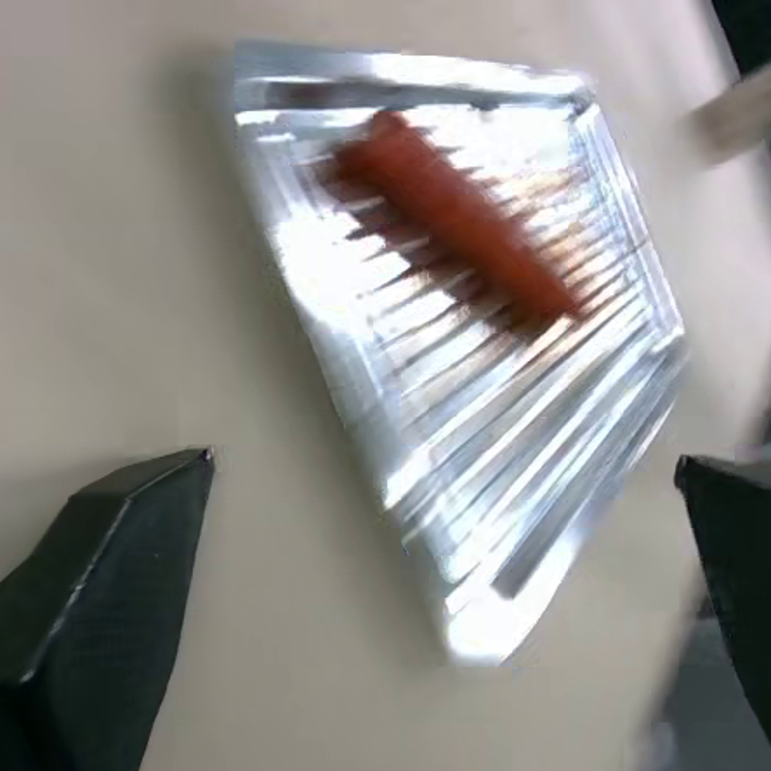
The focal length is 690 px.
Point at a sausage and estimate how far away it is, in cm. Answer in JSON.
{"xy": [395, 160], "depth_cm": 14.8}
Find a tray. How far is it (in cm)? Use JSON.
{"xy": [499, 429], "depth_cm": 16.8}
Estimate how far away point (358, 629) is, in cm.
11.2
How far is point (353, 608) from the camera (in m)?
0.113
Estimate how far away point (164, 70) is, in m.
0.113
